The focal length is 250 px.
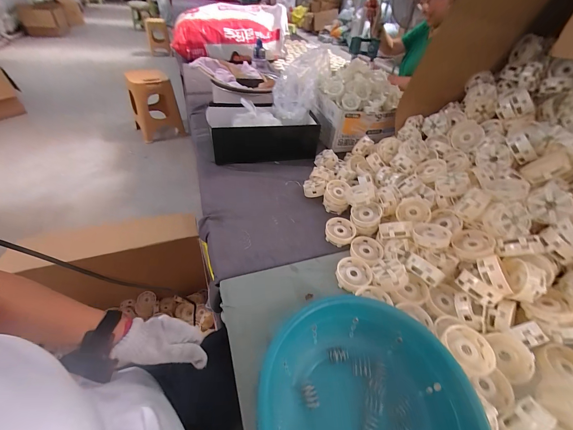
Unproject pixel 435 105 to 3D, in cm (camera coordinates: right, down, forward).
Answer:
(45.2, -33.3, 76.7)

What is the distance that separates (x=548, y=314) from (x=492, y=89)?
55.1cm

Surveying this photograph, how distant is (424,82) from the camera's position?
2.240 feet

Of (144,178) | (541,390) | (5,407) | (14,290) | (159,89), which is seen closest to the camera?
(5,407)

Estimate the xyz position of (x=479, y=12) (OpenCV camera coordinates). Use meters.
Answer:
(0.397, -0.417, 0.520)

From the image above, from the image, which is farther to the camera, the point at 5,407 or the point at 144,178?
the point at 144,178

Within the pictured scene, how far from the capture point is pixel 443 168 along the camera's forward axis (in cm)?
58.7

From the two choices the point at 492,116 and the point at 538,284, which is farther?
the point at 492,116

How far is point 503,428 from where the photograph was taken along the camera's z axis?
0.338m

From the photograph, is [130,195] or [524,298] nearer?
[524,298]

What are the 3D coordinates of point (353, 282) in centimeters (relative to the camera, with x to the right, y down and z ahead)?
(12.7, 12.9, 47.9)

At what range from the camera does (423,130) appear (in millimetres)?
739

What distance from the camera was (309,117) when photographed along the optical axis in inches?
34.69

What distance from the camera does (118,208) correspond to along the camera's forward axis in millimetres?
1600

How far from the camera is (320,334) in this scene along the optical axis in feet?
1.307

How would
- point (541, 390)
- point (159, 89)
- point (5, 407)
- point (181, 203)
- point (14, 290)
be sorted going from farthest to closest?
point (159, 89), point (181, 203), point (541, 390), point (14, 290), point (5, 407)

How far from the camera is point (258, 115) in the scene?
0.777 meters

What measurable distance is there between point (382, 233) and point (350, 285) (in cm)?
14.2

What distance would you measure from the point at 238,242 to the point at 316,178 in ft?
0.911

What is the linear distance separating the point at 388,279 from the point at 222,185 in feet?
1.565

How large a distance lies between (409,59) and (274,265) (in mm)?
1736

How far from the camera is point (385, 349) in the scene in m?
0.405

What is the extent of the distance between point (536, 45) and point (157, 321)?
38.98 inches
